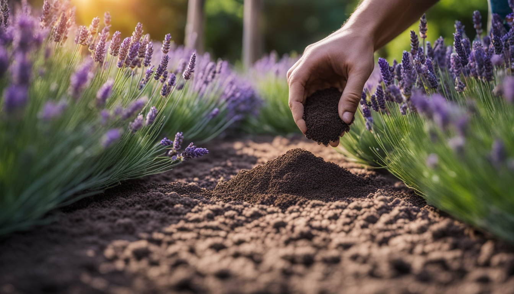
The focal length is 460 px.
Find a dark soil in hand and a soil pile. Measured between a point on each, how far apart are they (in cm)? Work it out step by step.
Dark soil in hand: at (324, 116), depth ≈ 69.6 cm
Soil pile: at (293, 182), depth ≈ 64.0 cm
Difference in the image plane ≈ 10.8 cm
Depth difference = 69.6 − 64.0 = 5.6 cm
Total distance = √(difference in the image plane² + depth difference²) = √(10.8² + 5.6²) = 12.2 cm
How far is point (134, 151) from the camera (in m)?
0.65
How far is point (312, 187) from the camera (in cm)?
64.0
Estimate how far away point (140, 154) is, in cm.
66.0
